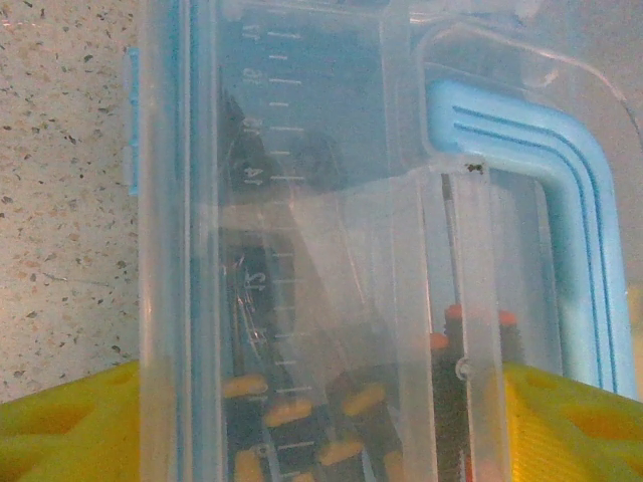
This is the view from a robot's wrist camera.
Depth to the bent pale blue handle at pixel <534, 141>, please. I need it in centimetres. Answer in a sentence.
The camera sees the bent pale blue handle at pixel <534, 141> at a depth of 9.8 cm.

Estimate how far the bent pale blue handle at pixel <534, 141> sits to the left or right of the gripper tips. I need it in centimetres. Answer in a sentence.
For the fingers to line up with the bent pale blue handle at pixel <534, 141>, the hand should shift 5.2 cm right.

wrist view, how much up or down to line the jaws with the bent pale blue handle at pixel <534, 141>, in centimetres? Answer in a sentence.
In end-effector coordinates, the vertical delta from the gripper's pointing axis to the bent pale blue handle at pixel <534, 141> is 5.1 cm up.

